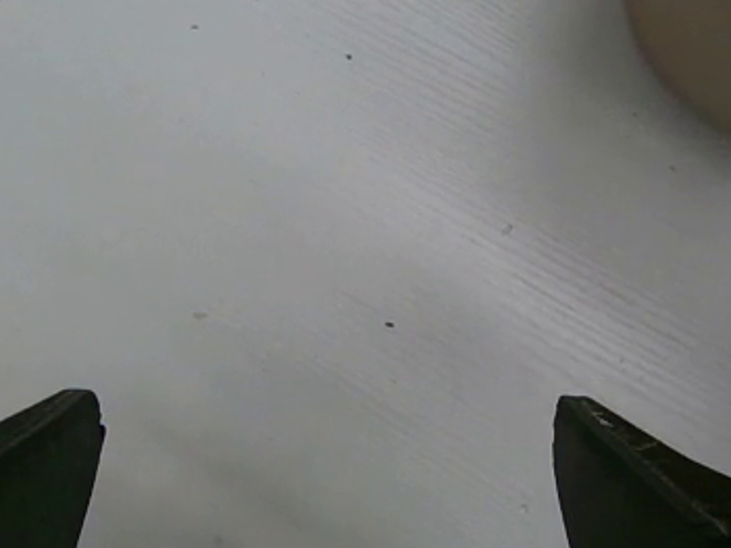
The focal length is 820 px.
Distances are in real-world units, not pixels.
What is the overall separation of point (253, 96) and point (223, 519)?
7.67 inches

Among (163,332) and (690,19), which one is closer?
(690,19)

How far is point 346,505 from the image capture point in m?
0.370

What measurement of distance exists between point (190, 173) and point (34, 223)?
7.9 centimetres

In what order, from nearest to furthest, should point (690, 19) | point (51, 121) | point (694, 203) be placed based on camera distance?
point (690, 19), point (694, 203), point (51, 121)

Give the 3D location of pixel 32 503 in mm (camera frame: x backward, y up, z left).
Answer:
(-118, -34, 49)

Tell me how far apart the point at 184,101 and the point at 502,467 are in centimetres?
22.0

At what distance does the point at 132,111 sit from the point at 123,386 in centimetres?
12.7

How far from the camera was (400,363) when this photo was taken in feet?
1.207

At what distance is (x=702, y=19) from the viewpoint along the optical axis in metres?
0.281

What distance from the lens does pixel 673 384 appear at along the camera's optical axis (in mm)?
358

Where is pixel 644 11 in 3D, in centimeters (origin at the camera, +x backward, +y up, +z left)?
(-33.7, 10.5, -11.2)

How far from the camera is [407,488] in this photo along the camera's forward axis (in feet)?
1.207

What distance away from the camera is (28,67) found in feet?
1.254

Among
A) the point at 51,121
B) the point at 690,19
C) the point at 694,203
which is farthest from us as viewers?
the point at 51,121

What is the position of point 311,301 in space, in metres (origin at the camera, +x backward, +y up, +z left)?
(-0.371, -0.013, 0.025)

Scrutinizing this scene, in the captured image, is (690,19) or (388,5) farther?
(388,5)

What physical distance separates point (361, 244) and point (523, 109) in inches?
3.64

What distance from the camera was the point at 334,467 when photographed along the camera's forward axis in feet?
1.215

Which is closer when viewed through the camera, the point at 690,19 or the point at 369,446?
the point at 690,19

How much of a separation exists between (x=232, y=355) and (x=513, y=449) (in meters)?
0.134

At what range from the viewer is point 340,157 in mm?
370

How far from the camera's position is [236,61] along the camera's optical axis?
374mm
